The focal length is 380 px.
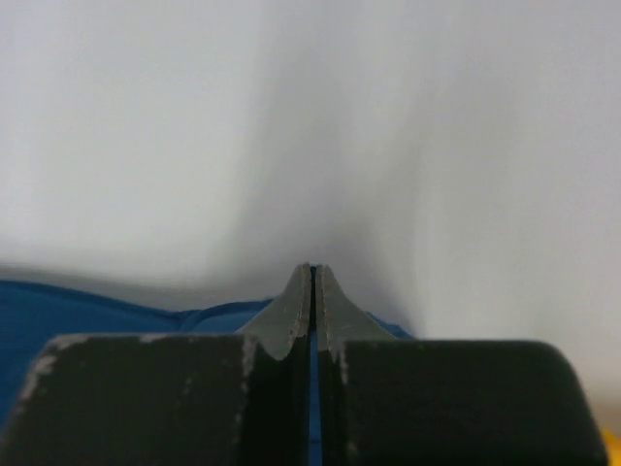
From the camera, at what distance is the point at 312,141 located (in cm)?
34.6

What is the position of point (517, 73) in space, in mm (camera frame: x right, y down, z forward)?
(171, -137, 317)

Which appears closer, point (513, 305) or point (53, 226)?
point (513, 305)

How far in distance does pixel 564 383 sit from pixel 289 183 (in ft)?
1.062

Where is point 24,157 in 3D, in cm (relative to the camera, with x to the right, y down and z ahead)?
(-31.4, -8.4, 40.6)

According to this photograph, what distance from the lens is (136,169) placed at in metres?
0.380

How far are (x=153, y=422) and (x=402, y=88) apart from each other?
0.346m

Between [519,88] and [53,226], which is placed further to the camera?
[53,226]

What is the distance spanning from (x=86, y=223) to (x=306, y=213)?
0.767ft

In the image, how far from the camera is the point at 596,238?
30.8cm

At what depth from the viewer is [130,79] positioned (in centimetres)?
38.2

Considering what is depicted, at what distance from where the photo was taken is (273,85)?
353 mm

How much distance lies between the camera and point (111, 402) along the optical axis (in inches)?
1.43

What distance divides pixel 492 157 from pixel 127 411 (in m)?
0.340

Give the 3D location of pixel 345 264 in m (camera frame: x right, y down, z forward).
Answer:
(0.028, 0.026, 0.341)

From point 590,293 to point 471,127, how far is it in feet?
0.554

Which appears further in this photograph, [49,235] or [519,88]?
[49,235]

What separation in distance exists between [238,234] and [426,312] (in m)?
0.185

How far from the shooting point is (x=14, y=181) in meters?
0.408

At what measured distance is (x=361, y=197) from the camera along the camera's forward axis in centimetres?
33.8

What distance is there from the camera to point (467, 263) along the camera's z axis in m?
0.324
